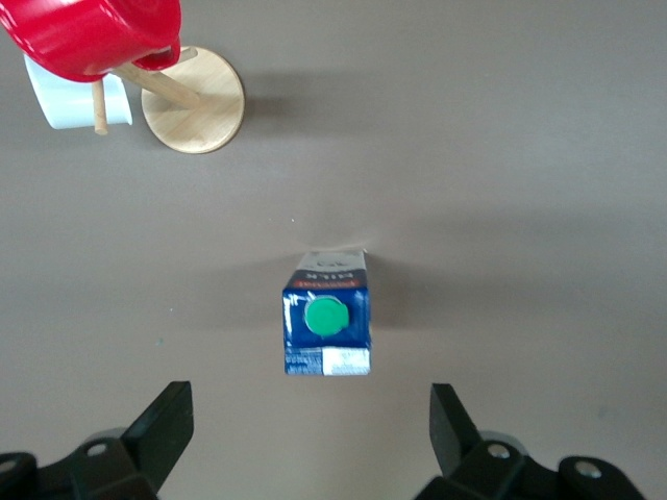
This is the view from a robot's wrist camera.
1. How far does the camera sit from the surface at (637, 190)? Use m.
Around 0.51 m.
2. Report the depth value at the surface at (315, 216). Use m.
I'd estimate 0.52 m.
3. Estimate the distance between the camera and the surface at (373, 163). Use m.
About 0.51 m.
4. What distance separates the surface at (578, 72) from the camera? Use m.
Its depth is about 0.48 m.
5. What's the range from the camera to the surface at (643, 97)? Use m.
Maybe 0.49 m.
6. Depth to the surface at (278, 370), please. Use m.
Maybe 0.56 m.
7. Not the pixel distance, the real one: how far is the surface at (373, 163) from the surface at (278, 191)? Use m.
Looks like 0.13 m.
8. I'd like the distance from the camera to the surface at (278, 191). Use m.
Looks like 0.52 m.
